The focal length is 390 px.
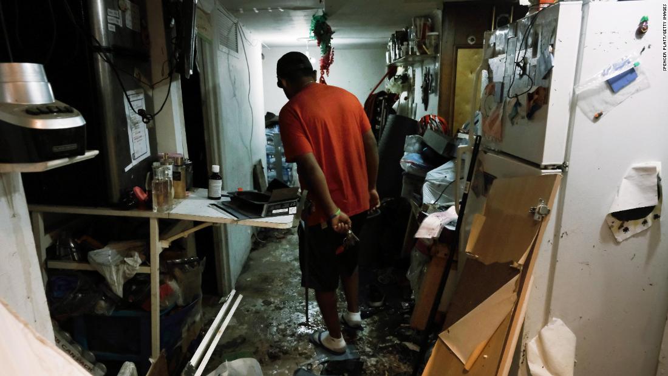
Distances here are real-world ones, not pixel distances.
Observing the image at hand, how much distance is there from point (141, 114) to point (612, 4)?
1.91 metres

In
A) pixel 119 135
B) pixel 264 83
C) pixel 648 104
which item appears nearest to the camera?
pixel 648 104

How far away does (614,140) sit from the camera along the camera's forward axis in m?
1.33

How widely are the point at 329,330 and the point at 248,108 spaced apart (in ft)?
7.68

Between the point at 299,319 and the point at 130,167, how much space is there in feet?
4.61

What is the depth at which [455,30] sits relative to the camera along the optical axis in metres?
3.12

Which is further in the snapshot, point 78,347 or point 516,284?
point 78,347

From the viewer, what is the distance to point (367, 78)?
20.2 feet

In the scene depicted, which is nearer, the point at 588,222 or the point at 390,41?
the point at 588,222

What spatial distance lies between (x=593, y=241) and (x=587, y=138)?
1.24 feet

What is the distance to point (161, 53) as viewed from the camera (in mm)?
1999

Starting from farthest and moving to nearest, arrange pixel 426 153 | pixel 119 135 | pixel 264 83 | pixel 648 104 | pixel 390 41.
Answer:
pixel 264 83, pixel 390 41, pixel 426 153, pixel 119 135, pixel 648 104

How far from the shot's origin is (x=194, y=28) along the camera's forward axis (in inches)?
73.2

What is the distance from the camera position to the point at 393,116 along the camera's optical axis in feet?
12.2

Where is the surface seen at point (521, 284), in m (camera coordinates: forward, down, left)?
(1.42, 0.35, -0.69)

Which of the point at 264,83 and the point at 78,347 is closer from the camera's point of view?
the point at 78,347

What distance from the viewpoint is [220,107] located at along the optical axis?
2754mm

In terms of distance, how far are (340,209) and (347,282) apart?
0.50 metres

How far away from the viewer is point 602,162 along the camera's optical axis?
135cm

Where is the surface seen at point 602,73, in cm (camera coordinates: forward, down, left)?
(127, -37, -88)

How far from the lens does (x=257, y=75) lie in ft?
14.1

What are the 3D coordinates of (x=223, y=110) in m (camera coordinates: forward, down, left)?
(2.83, -0.56, 0.80)

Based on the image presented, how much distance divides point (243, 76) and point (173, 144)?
5.52 ft
